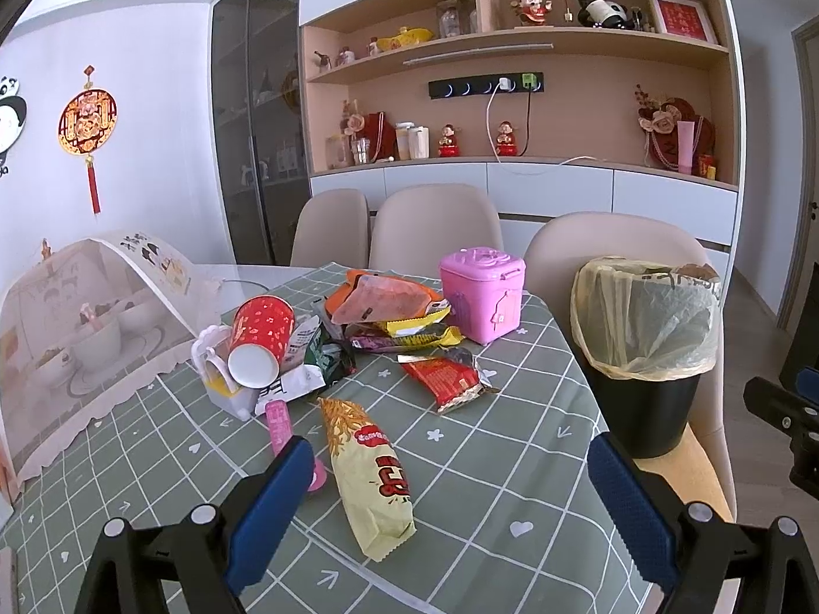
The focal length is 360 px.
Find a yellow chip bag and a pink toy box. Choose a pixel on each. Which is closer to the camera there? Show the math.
Yellow chip bag: pixel (371, 474), depth ≈ 23.0 cm
Pink toy box: pixel (482, 299), depth ≈ 38.1 cm
Compare the depths: 23.0 < 38.1
Closer to the camera: yellow chip bag
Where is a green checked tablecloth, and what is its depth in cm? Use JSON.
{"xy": [482, 497], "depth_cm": 23.8}
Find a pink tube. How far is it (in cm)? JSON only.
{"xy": [281, 427], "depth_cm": 27.7}
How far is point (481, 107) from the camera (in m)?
1.227
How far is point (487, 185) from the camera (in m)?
1.120
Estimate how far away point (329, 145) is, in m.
1.413
